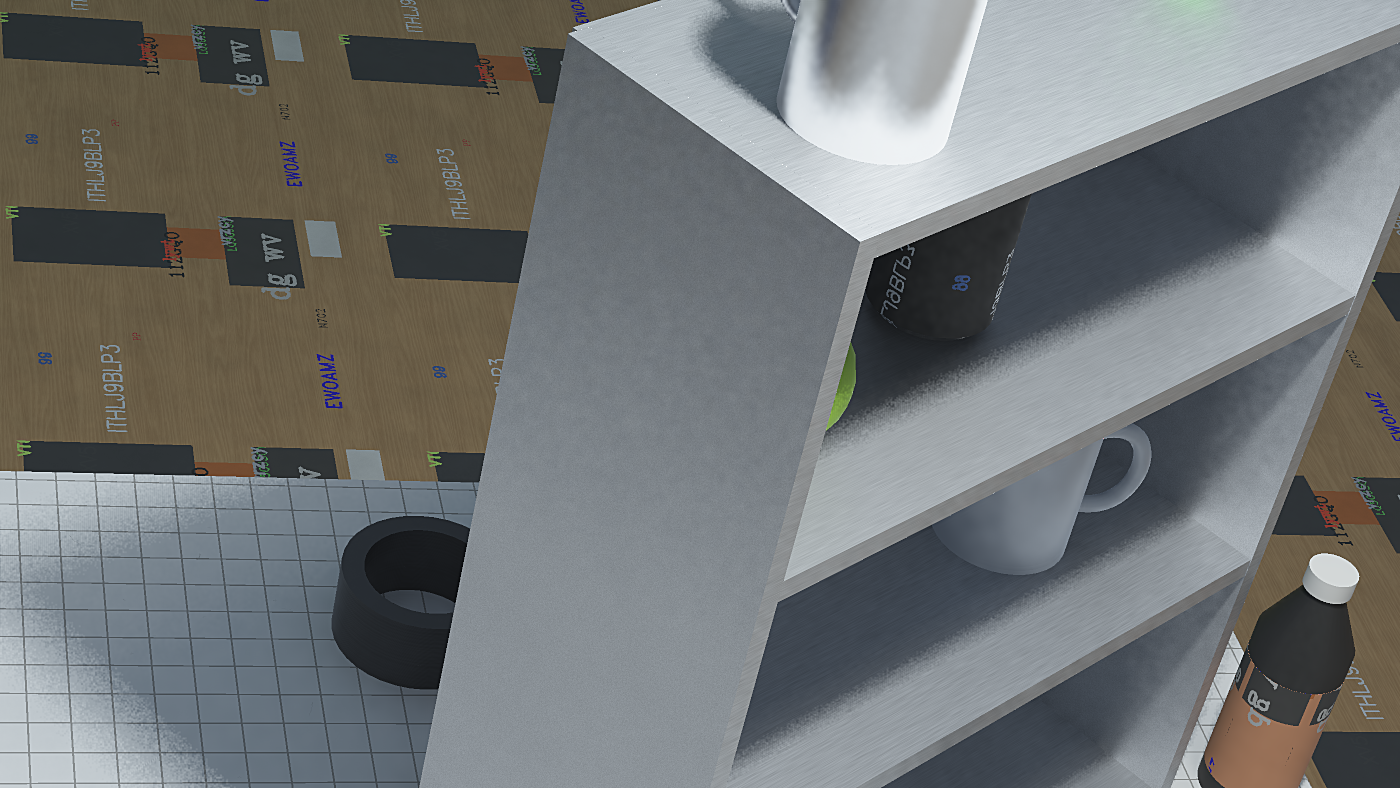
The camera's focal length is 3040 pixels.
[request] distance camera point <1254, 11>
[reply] 1.45 meters, roughly.
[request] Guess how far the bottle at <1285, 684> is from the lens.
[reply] The bottle at <1285, 684> sits about 1.79 meters away.
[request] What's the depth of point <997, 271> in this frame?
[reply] 1.48 meters or so.
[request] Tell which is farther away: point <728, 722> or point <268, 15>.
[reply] Point <268, 15> lies farther out.
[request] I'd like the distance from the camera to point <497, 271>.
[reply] I'd say 3.27 meters.
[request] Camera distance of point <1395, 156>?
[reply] It's about 1.57 meters away.
